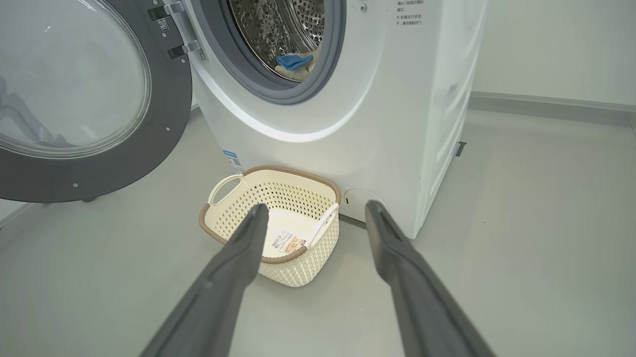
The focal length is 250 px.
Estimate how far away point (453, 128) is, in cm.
50.5
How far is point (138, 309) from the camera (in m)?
0.513
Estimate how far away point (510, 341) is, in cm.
35.9
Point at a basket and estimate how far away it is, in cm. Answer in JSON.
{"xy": [299, 195], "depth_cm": 60.0}
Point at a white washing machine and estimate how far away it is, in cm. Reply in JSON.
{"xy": [354, 120], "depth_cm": 38.5}
